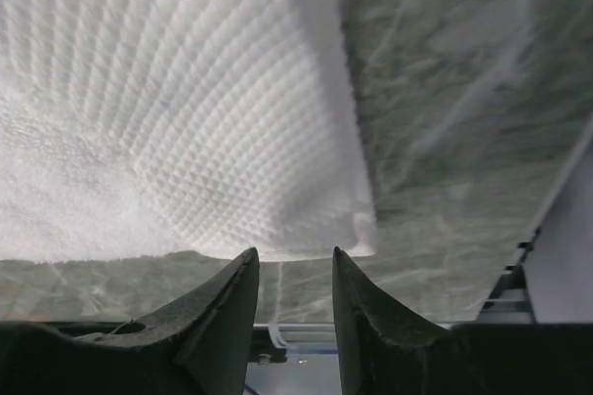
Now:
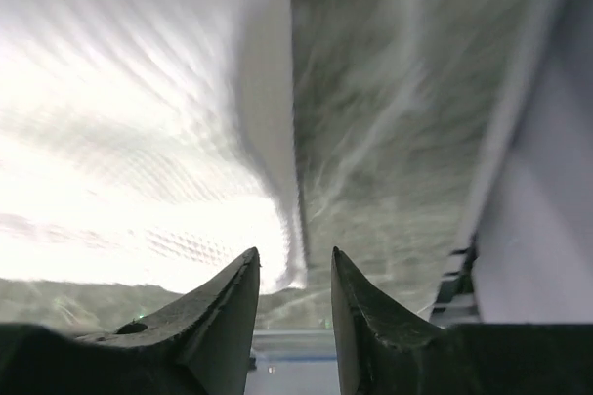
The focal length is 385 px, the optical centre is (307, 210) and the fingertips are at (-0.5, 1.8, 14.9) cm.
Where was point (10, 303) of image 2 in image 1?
[36, 291]
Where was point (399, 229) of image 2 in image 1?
[463, 221]
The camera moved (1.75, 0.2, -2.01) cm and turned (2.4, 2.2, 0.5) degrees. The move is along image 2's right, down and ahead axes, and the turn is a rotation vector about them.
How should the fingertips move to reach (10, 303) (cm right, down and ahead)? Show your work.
In image 1: (36, 291)
Lens distortion: small
With the camera's turn undone = (36, 291) rotated by (-2.4, -2.2, -0.5) degrees = (11, 313)
Shift in y = 313 - 303 = 10 px
Pixels from centre = 313 - 210 = 103 px
Depth = (focal length * move down - pixels from centre * move ahead) / shift = (385 * 0.2 - 103 * (-2.01)) / 10 = (77 - (-207.03)) / 10 = 284.03 / 10 = 28.4 cm
Right of the camera ≈ -22.3 cm
Down from the camera ≈ 7.0 cm
Offset = (right, down, depth) - fingertips = (-22.3, 7.0, 28.4) - (-0.5, 1.8, 14.9) = (-21.8, 5.2, 13.5) cm
If I closed now, would that point be between the fingertips? no
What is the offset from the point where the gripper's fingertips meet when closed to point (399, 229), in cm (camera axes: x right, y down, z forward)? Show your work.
In image 1: (463, 221)
Lens distortion: small
With the camera's turn undone = (463, 221) rotated by (-2.4, -2.2, -0.5) degrees = (446, 236)
Shift in x = 446 - 399 = 47 px
Pixels from centre = 446 - 307 = 139 px
Depth = (focal length * move right - pixels from centre * move ahead) / shift = (385 * 1.75 - 139 * (-2.01)) / 47 = (673.75 - (-279.39)) / 47 = 953.14 / 47 = 20.3 cm
Right of the camera = (x - centre x) * depth / focal length = (399 - 307) * 20.3 / 385 = 4.9 cm
Down from the camera = (y - centre y) * depth / focal length = (229 - 210) * 20.3 / 385 = 1.0 cm
Offset = (right, down, depth) - fingertips = (4.9, 1.0, 20.3) - (-0.5, 1.8, 14.9) = (5.4, -0.8, 5.4) cm
If I closed now, would that point be between the fingertips? no
